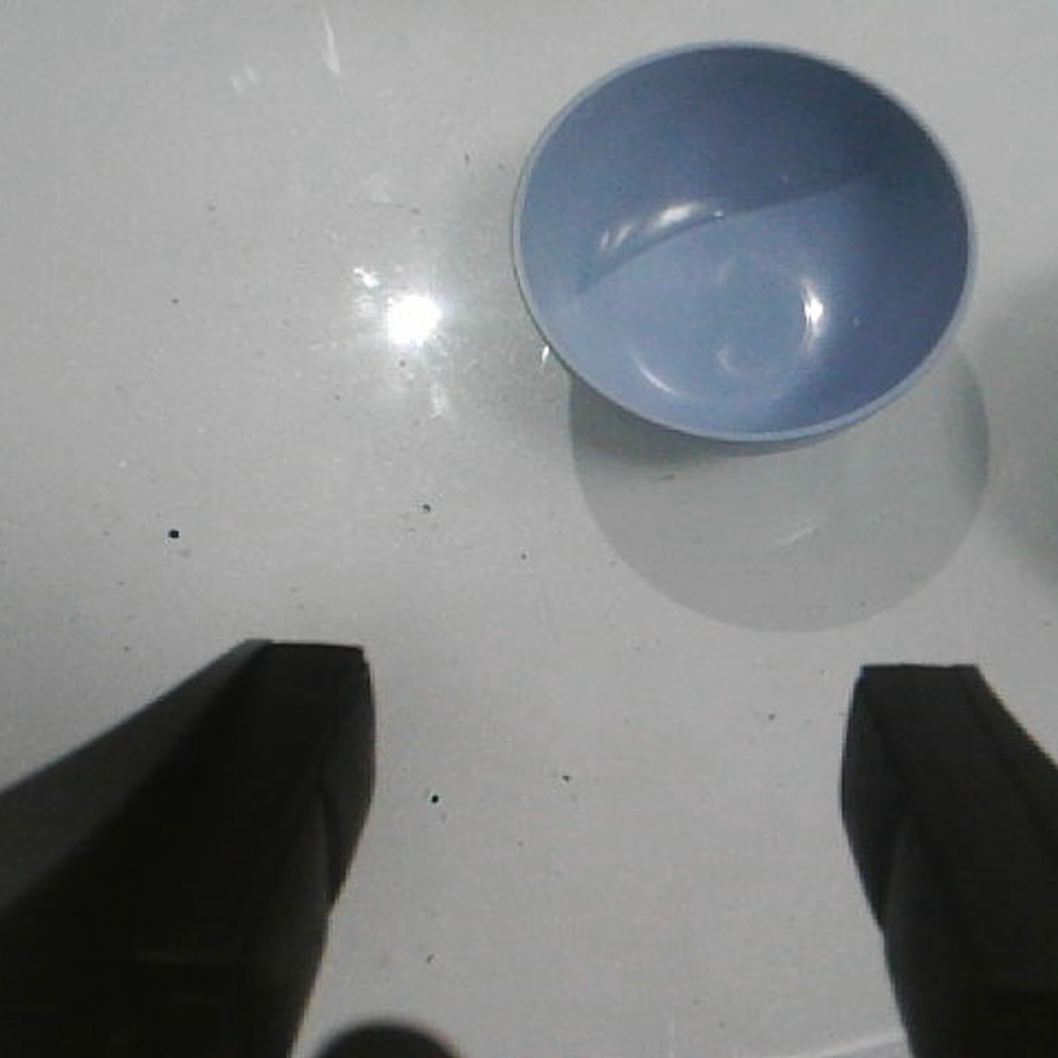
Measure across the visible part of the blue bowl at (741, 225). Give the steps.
Physical size ~ 13.2 cm
Edges: (514, 243), (970, 243)
Apparent size = 970 - 514 = 456 px
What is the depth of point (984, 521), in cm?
33.9
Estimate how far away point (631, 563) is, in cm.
33.4
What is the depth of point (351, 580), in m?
0.333
